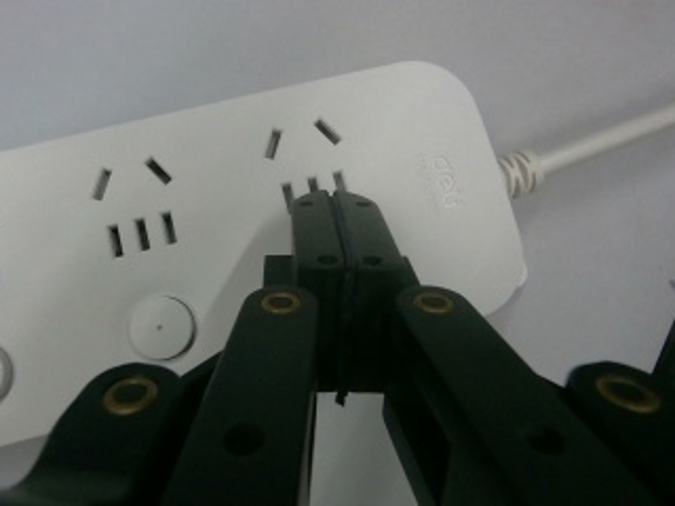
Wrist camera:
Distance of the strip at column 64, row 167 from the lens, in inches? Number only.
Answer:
4.1
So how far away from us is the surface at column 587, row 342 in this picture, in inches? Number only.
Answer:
5.7
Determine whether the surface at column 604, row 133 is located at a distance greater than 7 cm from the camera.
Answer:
Yes
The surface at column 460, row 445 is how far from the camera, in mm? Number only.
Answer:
58
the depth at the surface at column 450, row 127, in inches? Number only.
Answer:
4.6
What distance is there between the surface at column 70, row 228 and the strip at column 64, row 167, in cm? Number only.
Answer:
1.5
